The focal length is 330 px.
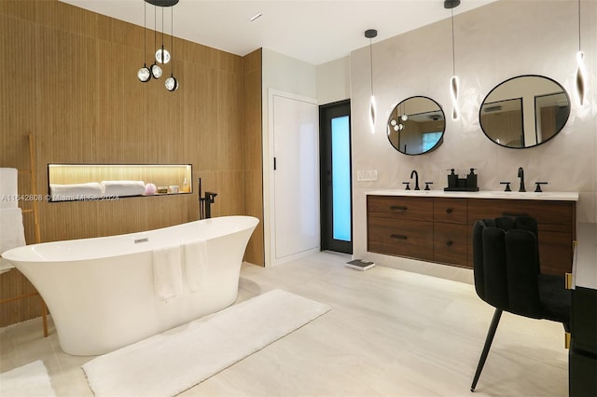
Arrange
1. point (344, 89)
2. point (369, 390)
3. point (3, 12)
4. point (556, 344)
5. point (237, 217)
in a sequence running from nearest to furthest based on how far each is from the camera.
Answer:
1. point (369, 390)
2. point (556, 344)
3. point (3, 12)
4. point (237, 217)
5. point (344, 89)

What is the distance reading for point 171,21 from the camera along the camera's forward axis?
3365mm

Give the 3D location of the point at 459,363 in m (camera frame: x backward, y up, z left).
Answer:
(-2.02, -1.02, -1.00)

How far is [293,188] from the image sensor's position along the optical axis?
4.51 m

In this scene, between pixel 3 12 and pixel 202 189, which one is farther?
pixel 202 189

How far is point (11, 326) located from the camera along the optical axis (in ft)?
8.77

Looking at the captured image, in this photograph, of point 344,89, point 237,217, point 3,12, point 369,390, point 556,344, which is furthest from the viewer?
point 344,89

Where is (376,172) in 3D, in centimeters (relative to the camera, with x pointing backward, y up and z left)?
(-413, 33, -99)

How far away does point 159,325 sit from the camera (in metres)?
2.49

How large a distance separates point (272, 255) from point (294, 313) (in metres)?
1.56

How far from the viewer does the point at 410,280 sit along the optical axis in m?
3.51

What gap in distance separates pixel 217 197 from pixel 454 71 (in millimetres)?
3074

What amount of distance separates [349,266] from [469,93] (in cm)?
234

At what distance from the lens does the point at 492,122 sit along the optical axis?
321 centimetres

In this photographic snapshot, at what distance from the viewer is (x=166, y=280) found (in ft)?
7.98

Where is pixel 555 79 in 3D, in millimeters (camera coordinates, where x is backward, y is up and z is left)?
(-2877, 1049, -2267)

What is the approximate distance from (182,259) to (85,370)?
0.89 meters

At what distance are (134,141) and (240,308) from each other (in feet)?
6.66

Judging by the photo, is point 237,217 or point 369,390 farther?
point 237,217

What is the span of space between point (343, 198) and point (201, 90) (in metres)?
2.42

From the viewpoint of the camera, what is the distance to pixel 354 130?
434cm

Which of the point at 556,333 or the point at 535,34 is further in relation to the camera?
the point at 535,34

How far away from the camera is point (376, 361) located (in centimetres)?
206
